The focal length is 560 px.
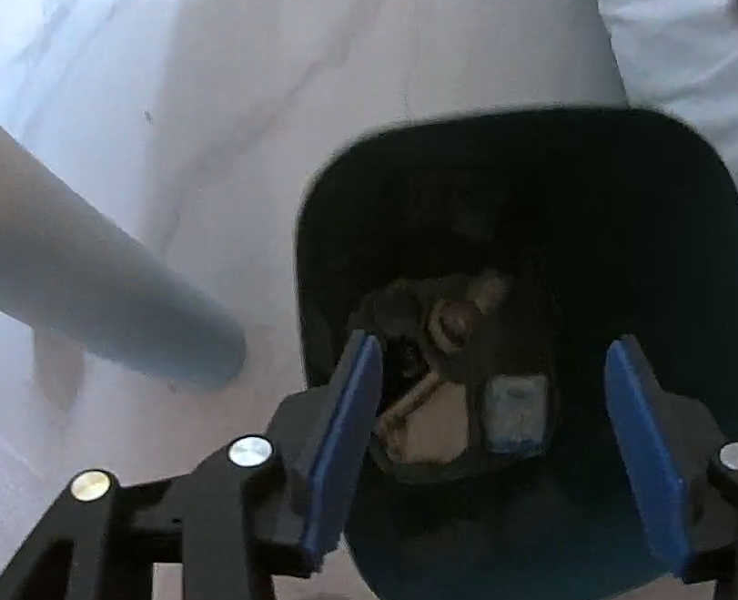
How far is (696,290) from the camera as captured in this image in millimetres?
283

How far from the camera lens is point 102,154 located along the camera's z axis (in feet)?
1.661

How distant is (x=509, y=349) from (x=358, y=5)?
0.400 meters

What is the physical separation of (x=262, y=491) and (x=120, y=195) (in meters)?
0.492

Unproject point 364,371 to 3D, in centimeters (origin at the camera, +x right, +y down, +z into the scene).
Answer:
(-0.1, 1.4, 11.2)

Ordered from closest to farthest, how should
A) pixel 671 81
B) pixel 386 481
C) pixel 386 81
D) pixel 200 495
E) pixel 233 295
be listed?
pixel 200 495 < pixel 671 81 < pixel 386 481 < pixel 233 295 < pixel 386 81

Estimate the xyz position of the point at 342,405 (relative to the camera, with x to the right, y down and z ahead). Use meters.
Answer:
(-0.005, 0.019, 0.101)

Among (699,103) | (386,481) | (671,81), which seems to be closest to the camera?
(699,103)

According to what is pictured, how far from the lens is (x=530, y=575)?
0.256m

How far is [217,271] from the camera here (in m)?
0.498

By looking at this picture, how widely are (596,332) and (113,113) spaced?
503mm

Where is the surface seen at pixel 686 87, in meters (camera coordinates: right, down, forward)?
(0.192, -0.127, 0.284)

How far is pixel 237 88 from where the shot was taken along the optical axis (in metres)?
0.530

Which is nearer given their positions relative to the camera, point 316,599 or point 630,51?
point 630,51

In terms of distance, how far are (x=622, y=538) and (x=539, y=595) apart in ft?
0.246

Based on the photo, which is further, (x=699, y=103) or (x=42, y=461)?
(x=42, y=461)

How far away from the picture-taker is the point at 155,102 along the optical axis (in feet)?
1.707

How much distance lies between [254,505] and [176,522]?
0.044ft

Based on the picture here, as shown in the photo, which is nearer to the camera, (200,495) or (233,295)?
(200,495)

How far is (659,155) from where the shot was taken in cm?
25.9

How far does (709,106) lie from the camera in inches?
10.45

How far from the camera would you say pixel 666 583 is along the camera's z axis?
46.4 centimetres

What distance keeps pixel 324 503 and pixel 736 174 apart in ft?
0.925
